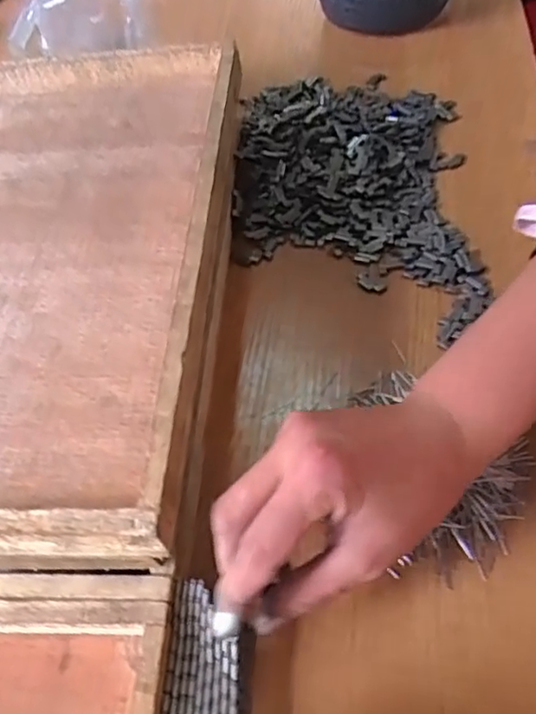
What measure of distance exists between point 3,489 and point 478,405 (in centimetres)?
22.3

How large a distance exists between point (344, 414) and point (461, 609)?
0.380 ft

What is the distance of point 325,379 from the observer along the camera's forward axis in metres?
0.383

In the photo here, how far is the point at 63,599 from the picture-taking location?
301mm

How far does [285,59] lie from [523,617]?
0.560m

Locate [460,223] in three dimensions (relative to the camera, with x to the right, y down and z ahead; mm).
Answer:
(142, -99, 455)

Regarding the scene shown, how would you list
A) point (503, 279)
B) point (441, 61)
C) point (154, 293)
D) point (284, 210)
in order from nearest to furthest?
point (154, 293), point (503, 279), point (284, 210), point (441, 61)

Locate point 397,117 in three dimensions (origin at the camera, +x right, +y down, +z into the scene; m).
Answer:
(0.108, -0.200, 0.513)

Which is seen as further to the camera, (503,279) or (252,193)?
(252,193)

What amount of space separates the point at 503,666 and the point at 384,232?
28.7 cm

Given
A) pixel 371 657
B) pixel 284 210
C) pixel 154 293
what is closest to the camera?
pixel 371 657

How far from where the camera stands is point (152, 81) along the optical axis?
0.501m

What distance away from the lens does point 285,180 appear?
47.0 centimetres

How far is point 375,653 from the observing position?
294 mm

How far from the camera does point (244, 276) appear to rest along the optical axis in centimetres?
45.4

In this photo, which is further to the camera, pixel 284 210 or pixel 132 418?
pixel 284 210

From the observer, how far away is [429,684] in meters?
0.283

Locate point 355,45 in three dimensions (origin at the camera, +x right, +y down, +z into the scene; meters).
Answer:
(0.087, -0.310, 0.611)

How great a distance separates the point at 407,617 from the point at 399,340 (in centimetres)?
16.9

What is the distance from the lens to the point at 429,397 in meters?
0.282

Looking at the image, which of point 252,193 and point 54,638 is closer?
point 54,638

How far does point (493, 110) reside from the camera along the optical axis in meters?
0.524

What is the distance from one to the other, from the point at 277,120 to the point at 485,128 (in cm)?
17.4
